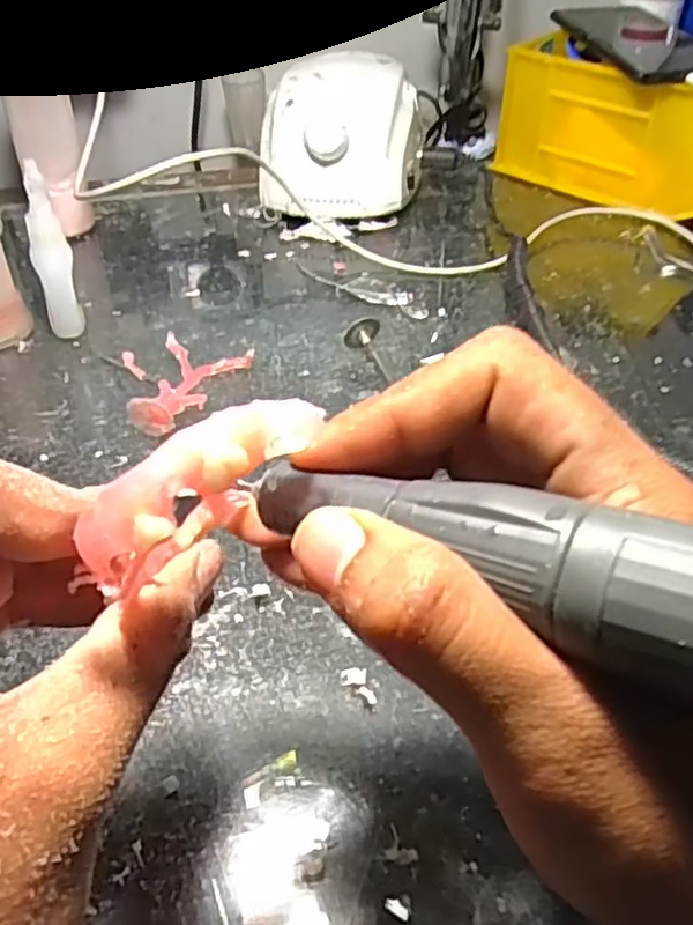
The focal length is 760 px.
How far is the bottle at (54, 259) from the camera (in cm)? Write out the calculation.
Edge pixels: (27, 159), (72, 339)
Real size ≈ 9.4 cm
Size in the image = √((72 − 27)² + (339 − 159)²) = 186 px
Depth = focal length × real size ÷ size in the image = 760 × 9.4 ÷ 186 = 38.4 cm
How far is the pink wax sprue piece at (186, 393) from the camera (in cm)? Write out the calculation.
Edge pixels: (143, 433), (252, 350)
Real size ≈ 6.7 cm
Size in the image = √((252 − 143)² + (433 − 350)²) = 137 px
Depth = focal length × real size ÷ size in the image = 760 × 6.7 ÷ 137 = 37.2 cm
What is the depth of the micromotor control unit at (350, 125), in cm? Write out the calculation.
Edge pixels: (339, 52), (340, 220)
Real size ≈ 11.6 cm
Size in the image = √((340 − 339)² + (220 − 52)²) = 168 px
Depth = focal length × real size ÷ size in the image = 760 × 11.6 ÷ 168 = 52.5 cm
